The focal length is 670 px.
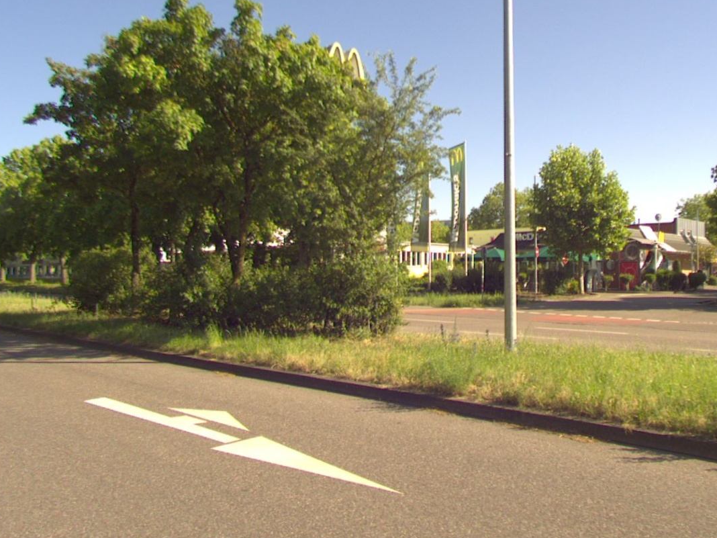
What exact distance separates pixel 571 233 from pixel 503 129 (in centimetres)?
2656

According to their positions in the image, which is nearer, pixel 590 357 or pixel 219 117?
pixel 590 357

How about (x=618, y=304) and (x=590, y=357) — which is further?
(x=618, y=304)

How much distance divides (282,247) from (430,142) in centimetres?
4389

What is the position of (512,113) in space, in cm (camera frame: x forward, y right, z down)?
(976, 230, -225)

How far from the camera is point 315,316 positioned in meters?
13.0

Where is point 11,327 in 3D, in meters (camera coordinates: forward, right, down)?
(16.64, -8.02, 1.31)

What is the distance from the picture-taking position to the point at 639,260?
136ft

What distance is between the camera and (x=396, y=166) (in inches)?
486

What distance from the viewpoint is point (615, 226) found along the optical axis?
33938mm

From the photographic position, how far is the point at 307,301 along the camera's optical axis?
461 inches

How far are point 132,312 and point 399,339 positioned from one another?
7557mm

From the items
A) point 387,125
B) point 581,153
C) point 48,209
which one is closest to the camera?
point 387,125

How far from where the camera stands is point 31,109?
54.1ft

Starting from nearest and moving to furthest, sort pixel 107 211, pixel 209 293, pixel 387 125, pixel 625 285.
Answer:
pixel 387 125, pixel 209 293, pixel 625 285, pixel 107 211

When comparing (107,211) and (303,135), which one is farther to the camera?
(107,211)

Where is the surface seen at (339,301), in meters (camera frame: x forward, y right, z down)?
(11.34, -0.30, 0.52)

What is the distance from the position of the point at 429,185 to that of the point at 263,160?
146 inches

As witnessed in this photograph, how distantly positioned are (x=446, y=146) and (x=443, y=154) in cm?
133

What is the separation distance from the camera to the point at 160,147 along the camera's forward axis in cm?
1315

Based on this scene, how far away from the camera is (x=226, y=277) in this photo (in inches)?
548

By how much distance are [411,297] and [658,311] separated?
1697 centimetres

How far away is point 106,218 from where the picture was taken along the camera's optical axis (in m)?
53.8
